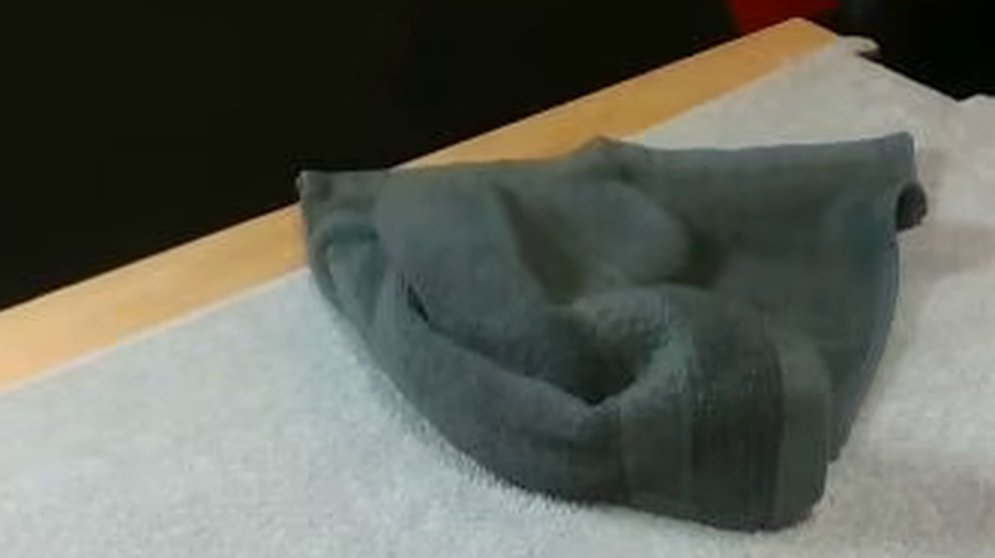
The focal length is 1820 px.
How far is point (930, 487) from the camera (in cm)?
65.1
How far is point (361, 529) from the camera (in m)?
0.63
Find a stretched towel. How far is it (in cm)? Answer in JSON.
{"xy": [639, 328], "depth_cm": 61.2}
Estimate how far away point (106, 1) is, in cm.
107.4
